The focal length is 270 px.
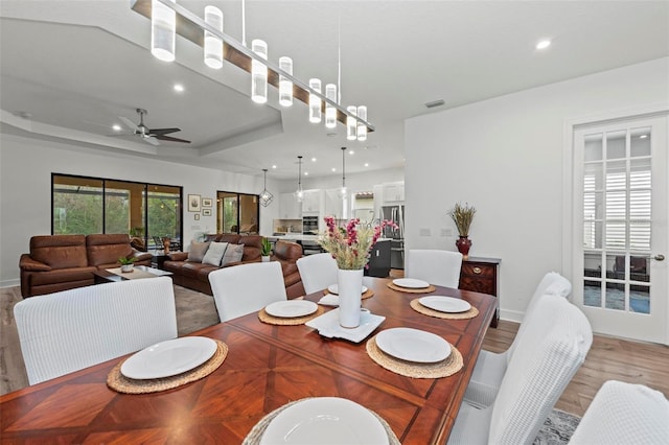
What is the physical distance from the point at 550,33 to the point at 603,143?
1.46m

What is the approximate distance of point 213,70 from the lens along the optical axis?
2703 millimetres

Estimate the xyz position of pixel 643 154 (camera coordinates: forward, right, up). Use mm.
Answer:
(2725, 3073, 681)

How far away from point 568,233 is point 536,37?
1971mm

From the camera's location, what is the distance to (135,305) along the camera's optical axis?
4.06 feet

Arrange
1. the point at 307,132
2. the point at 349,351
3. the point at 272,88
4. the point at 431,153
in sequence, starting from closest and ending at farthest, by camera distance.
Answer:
the point at 349,351
the point at 272,88
the point at 431,153
the point at 307,132

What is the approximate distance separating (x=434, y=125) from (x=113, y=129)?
17.8 feet

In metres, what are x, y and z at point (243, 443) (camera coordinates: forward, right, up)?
(0.62, -0.21, -0.50)

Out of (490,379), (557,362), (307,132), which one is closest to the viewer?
(557,362)

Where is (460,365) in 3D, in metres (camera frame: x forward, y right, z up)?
(0.97, 0.45, -0.51)

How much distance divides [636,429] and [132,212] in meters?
8.06

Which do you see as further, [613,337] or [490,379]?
[613,337]

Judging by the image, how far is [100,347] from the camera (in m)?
1.12

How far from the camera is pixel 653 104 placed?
2.59 m

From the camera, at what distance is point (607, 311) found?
2.84m

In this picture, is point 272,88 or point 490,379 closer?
point 490,379

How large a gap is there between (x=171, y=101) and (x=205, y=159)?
9.98 feet

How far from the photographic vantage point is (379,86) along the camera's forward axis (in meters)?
3.00

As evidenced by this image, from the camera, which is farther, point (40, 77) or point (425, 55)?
point (40, 77)

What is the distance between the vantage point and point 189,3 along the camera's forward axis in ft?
6.23

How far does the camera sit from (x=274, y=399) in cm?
79

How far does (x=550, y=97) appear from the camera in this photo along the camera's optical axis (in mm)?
3021

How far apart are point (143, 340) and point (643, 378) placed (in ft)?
11.2
